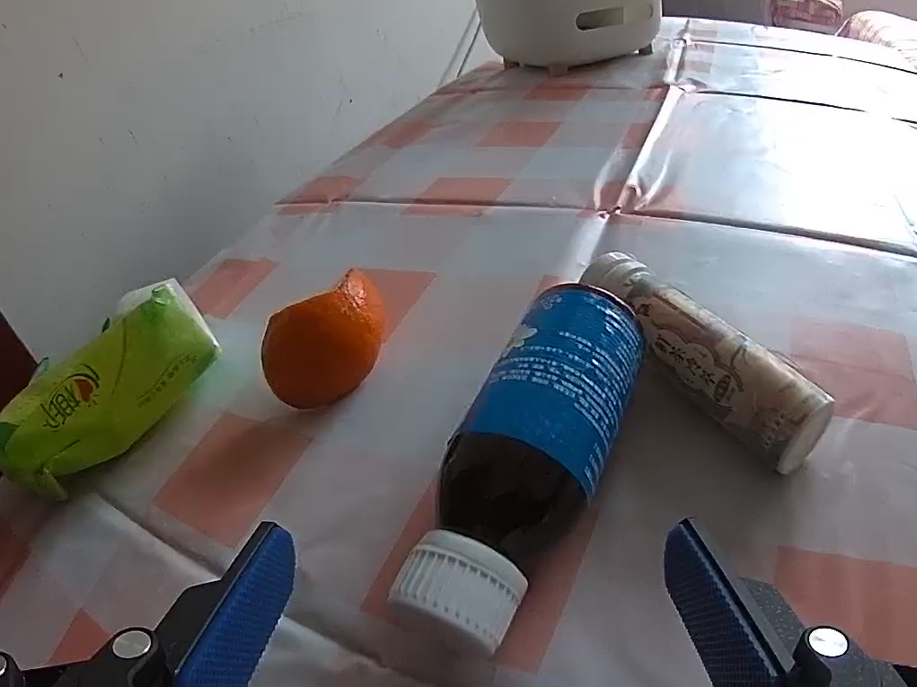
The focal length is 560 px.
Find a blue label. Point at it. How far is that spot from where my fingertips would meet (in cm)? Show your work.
Where the fingertips would meet: at (482, 541), depth: about 12.9 cm
Blue label: at (556, 389), depth: about 14.9 cm
Forward = object depth - fingertip depth = 14.9 - 12.9 = 2.0 cm
Right of the fingertips: about 2.0 cm
Down from the fingertips: about -3.6 cm
Straight-line distance = sqrt(forward^2 + right^2 + down^2) = sqrt(2.0^2 + 2.0^2 + (-3.6)^2) = 4.6 cm
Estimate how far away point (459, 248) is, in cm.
29.0
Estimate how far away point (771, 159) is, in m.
0.309
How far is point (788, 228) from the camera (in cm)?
25.1
